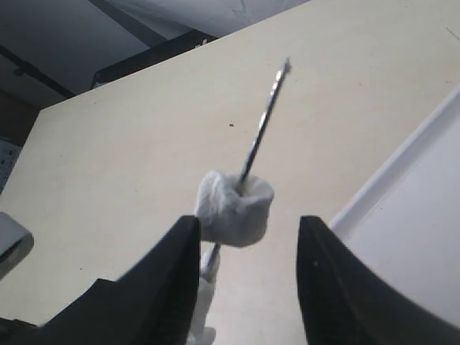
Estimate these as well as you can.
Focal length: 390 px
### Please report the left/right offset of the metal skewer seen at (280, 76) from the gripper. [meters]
right by 0.042

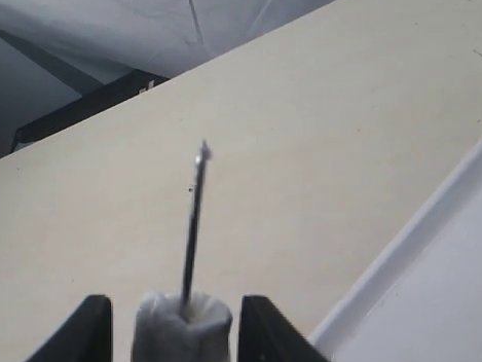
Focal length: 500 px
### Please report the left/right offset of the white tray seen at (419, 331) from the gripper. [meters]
right by 0.151

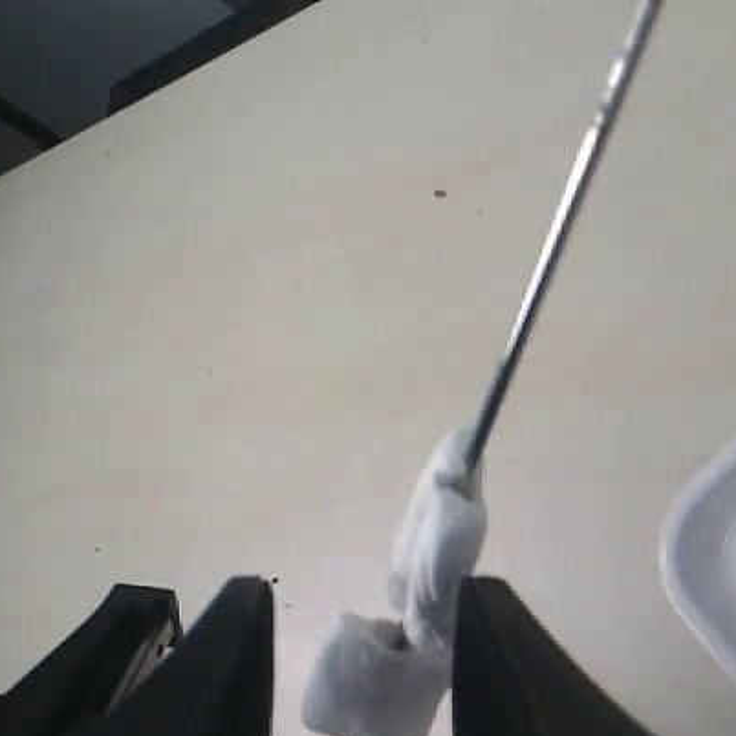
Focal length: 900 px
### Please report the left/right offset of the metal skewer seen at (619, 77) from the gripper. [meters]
right by 0.110

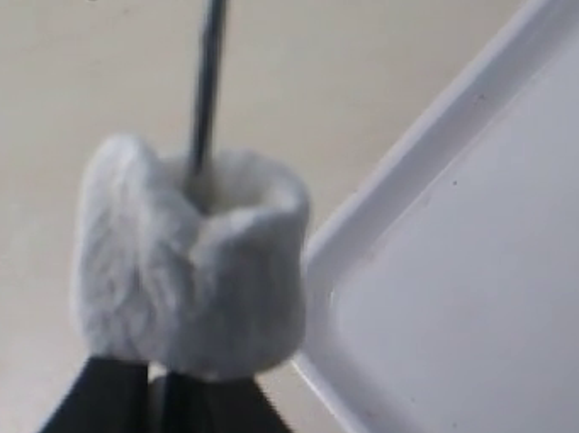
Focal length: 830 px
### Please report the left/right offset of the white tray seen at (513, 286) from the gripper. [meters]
right by 0.112

